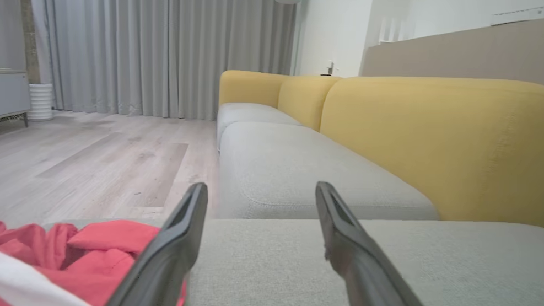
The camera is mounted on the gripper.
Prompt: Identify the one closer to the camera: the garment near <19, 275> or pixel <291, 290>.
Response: garment near <19, 275>

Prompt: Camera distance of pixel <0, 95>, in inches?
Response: 77.6

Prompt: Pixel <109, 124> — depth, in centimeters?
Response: 281.0

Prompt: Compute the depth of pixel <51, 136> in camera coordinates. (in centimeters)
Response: 215.0

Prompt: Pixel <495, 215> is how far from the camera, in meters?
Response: 0.697

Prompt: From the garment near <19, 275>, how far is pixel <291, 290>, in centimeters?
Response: 24.5

